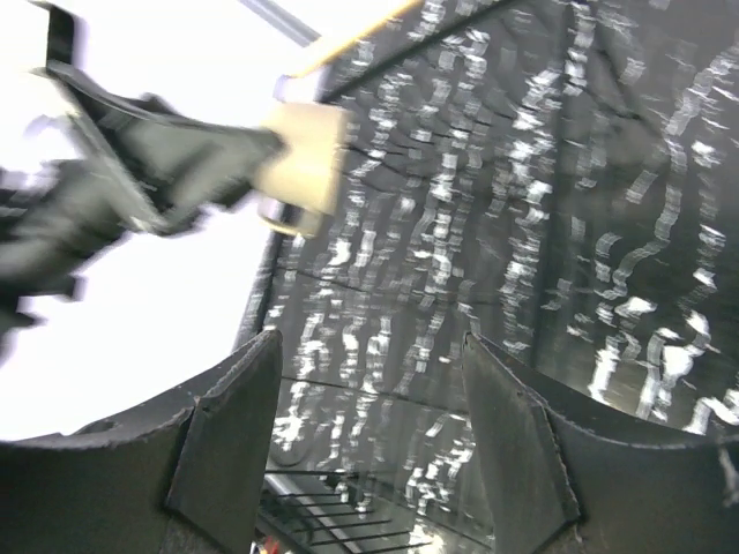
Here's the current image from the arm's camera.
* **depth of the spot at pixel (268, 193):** 268 mm.
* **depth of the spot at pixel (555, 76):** 467 mm.
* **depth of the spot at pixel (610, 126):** 408 mm.
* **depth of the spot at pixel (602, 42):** 438 mm.
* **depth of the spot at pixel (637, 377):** 337 mm.
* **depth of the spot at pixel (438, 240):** 526 mm.
